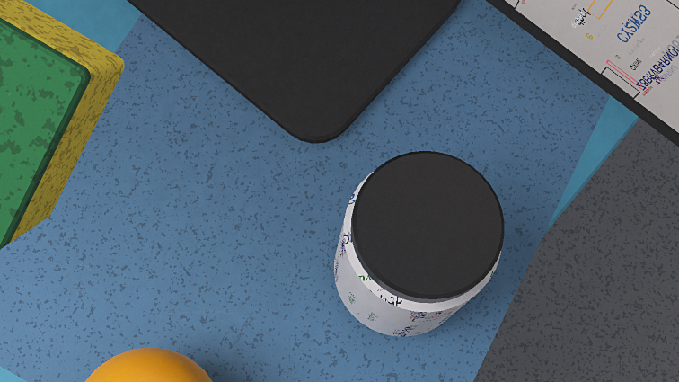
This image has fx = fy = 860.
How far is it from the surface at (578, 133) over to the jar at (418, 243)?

From the surface at (578, 133) to the jar at (418, 243) it is 20.6 cm.

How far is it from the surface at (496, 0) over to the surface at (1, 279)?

From the surface at (496, 0) to the surface at (1, 279) it is 33.5 cm.

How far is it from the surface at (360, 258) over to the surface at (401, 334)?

From the surface at (360, 258) to the surface at (401, 334) it is 10.7 cm.

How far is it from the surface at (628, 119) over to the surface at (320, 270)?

From the surface at (628, 119) to the surface at (320, 270) it is 23.5 cm.

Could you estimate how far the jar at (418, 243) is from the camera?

The camera's distance to the jar at (418, 243) comes out to 42.3 cm.

